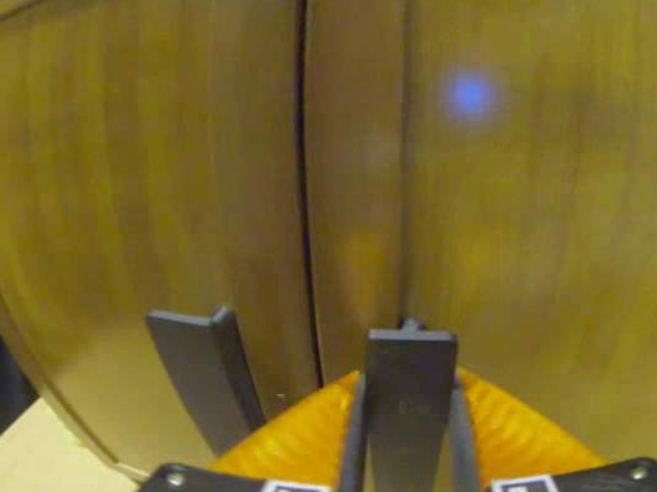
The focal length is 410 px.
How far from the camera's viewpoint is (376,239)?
5.19 inches

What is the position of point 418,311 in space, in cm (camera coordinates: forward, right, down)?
(14.8, 3.4, 2.9)

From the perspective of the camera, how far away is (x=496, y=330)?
0.147 meters

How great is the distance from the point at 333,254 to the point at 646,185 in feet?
0.380

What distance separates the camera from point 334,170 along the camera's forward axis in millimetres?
124

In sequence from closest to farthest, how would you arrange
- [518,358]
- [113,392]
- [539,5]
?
[539,5] < [518,358] < [113,392]

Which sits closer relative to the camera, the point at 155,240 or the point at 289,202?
the point at 289,202

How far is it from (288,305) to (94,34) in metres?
0.148

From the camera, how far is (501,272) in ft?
0.442

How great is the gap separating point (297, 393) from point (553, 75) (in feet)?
0.588

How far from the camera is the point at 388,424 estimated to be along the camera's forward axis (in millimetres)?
135

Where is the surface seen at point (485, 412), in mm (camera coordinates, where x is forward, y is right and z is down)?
(108, 46, 60)

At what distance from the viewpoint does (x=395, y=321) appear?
146mm

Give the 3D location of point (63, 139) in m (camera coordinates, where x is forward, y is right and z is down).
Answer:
(0.148, -0.123, -0.049)

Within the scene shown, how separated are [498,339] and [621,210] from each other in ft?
0.249

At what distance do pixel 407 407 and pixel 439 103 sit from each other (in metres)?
0.116

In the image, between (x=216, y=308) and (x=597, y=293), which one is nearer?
(x=597, y=293)

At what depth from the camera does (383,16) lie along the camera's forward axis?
98 mm

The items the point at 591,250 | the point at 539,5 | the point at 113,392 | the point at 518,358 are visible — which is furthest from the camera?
the point at 113,392

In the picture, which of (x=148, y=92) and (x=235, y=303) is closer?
(x=148, y=92)

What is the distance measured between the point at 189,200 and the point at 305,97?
6.6cm

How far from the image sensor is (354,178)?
12.4 centimetres

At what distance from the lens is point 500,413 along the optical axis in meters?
0.105
